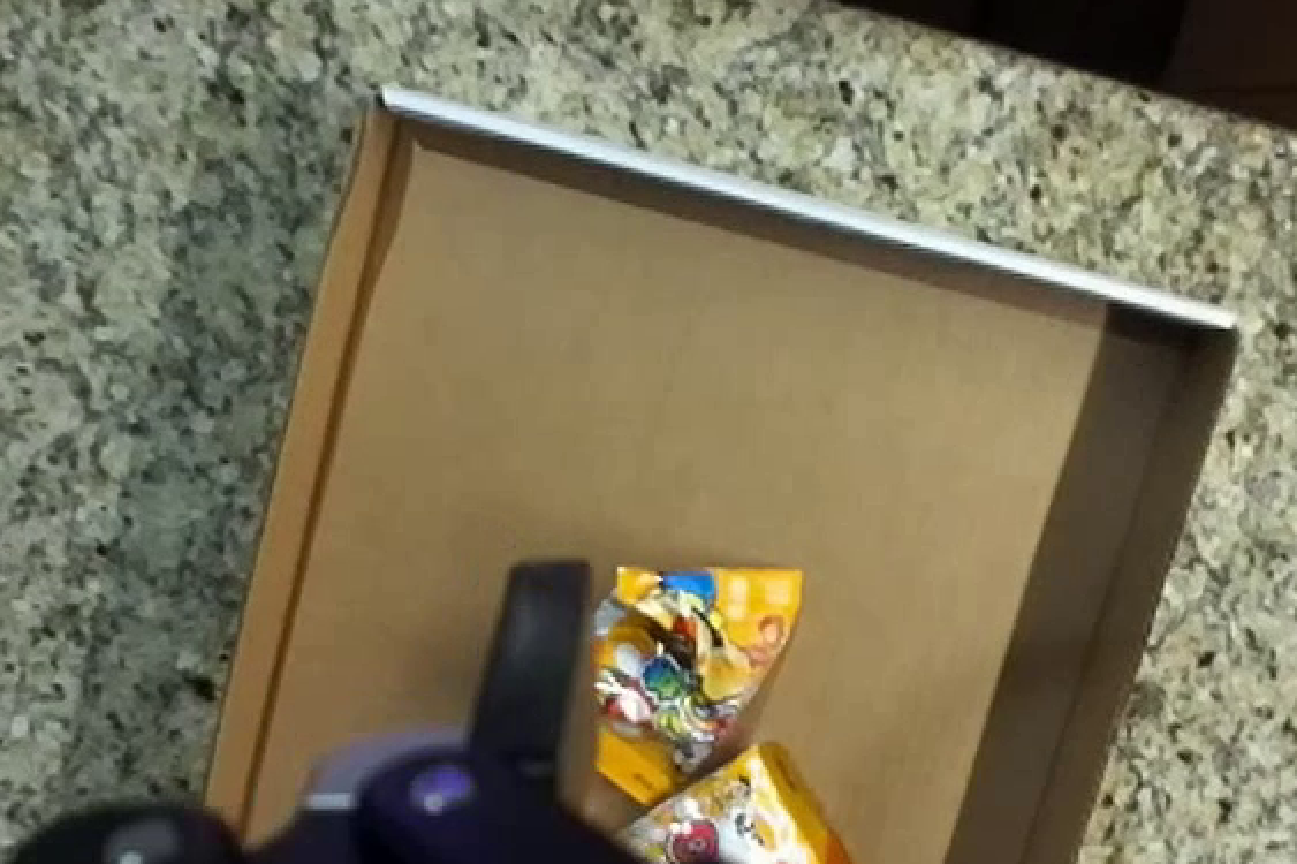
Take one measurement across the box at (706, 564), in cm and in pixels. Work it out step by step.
Physical span ≈ 33.4 cm
Edge pixels: (278, 451), (1131, 677)
Span in pixels = sqrt((1131 - 278)^2 + (677 - 451)^2) = 882 px
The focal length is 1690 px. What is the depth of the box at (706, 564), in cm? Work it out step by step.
Distance = focal length * physical span / span in pixels = 1690 * 33.4 / 882 = 64.0 cm
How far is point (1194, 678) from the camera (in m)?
0.658
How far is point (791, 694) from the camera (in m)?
0.671
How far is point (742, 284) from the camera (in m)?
0.640
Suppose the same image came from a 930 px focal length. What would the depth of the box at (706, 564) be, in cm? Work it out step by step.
Distance = focal length * physical span / span in pixels = 930 * 33.4 / 882 = 35.2 cm
